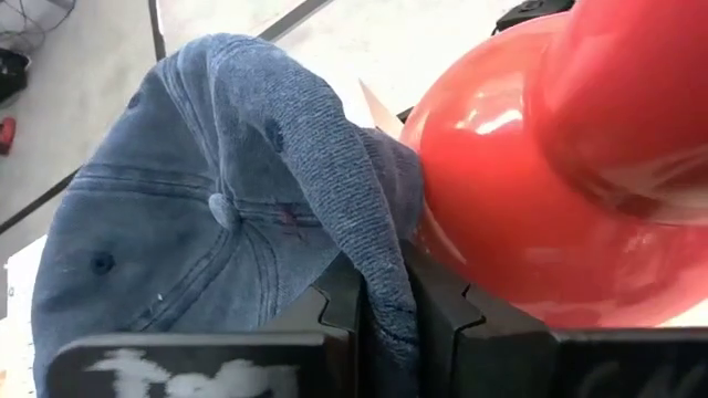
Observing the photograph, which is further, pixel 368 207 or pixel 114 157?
pixel 114 157

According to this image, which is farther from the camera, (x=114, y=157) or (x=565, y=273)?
(x=114, y=157)

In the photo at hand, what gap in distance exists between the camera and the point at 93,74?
87.07 inches

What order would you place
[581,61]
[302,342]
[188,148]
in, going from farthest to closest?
[188,148]
[581,61]
[302,342]

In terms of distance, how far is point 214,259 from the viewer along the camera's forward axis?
165 mm

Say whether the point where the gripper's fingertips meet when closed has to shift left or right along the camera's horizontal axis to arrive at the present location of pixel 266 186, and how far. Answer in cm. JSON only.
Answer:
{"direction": "left", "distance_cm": 4.4}

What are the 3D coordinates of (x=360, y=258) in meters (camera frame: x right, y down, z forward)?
(0.002, 0.013, 0.081)

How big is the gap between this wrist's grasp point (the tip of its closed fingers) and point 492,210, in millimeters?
36

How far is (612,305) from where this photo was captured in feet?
0.365

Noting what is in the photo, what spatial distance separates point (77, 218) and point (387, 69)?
3.974ft

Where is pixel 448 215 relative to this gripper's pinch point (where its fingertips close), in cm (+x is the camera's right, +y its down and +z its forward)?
(2.1, -1.4, 0.9)

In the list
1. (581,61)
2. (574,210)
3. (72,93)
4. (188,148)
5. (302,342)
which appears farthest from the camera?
(72,93)

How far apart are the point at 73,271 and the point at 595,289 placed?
203mm

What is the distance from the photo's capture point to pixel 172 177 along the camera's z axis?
16.4 centimetres

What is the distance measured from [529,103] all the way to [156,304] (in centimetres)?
17.3

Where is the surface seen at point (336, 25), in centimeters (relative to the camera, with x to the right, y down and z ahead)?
(-5.8, -67.2, 138.6)

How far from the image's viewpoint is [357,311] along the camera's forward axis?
2.64 inches

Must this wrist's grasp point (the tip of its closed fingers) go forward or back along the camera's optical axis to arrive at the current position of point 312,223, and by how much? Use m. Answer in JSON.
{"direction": "forward", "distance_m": 0.032}

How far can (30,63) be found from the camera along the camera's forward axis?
8.704ft

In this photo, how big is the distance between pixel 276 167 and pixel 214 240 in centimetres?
5.6

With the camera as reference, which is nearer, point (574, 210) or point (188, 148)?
point (574, 210)

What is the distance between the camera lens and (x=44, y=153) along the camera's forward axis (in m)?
2.315

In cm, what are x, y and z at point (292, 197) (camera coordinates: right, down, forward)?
(-2.3, -0.1, 14.2)

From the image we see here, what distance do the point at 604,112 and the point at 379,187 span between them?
0.170 feet

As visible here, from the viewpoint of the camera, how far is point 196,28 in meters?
1.812

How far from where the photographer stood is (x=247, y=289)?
15.7cm

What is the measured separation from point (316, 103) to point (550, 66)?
0.060 meters
